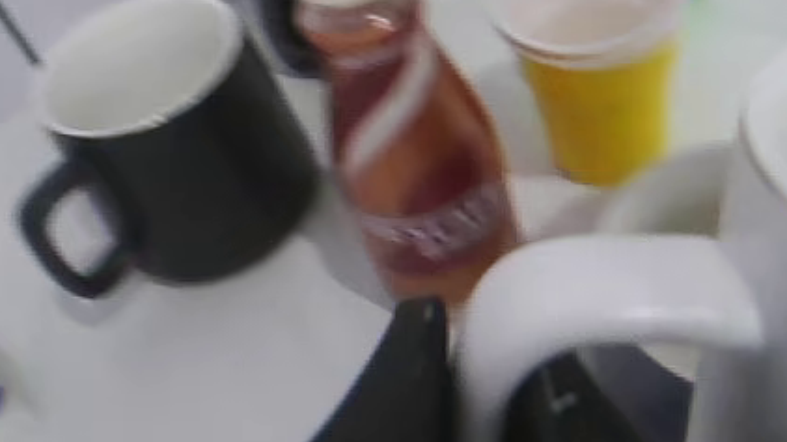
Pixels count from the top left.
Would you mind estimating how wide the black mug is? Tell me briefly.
4.1 inches or so.
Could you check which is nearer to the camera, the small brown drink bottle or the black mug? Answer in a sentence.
The small brown drink bottle is the nearer one.
